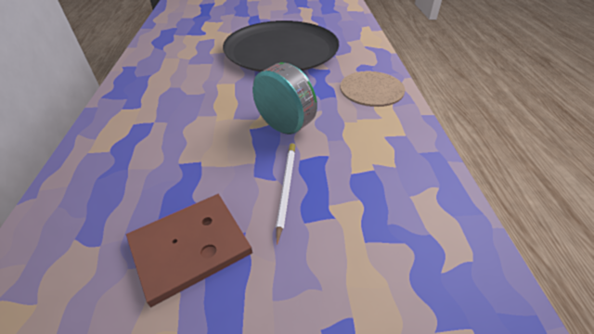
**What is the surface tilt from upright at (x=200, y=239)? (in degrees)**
90

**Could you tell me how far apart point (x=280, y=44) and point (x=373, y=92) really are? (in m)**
0.227

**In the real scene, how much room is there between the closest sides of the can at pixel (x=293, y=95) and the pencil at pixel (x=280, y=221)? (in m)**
0.015

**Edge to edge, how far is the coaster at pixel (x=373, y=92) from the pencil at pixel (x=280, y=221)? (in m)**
0.132

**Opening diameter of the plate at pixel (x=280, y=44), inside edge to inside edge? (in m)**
0.209

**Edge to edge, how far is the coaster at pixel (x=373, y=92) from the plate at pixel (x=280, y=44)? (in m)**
0.046

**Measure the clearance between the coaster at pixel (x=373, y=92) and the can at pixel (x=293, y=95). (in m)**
0.092

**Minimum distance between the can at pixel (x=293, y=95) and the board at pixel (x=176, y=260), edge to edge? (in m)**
0.123

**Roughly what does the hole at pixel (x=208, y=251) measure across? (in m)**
0.014

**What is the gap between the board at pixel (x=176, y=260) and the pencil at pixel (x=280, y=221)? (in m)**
0.023

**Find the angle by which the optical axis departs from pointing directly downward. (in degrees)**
46

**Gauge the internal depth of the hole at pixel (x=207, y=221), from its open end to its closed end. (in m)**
0.007

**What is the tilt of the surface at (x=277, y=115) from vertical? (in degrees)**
0

